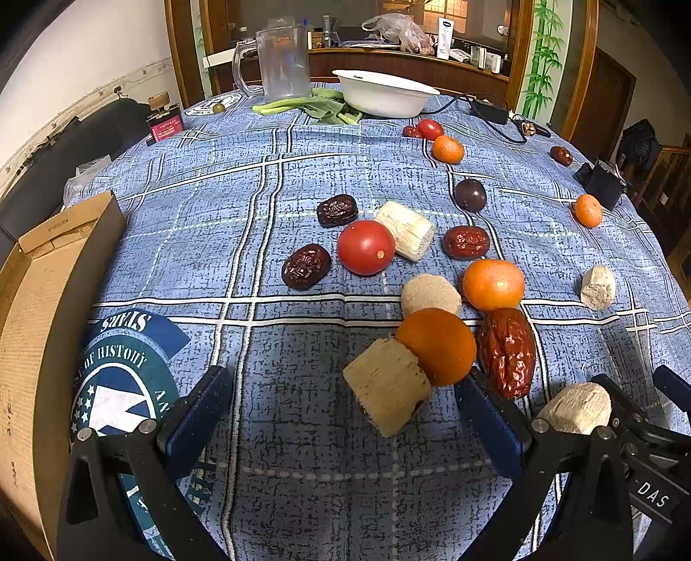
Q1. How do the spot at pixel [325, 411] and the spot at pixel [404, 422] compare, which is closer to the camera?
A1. the spot at pixel [404, 422]

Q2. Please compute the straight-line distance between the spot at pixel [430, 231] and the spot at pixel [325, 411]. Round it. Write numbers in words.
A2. four inches

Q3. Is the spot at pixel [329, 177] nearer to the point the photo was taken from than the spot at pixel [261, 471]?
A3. no

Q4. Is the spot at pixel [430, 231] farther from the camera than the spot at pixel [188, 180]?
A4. no

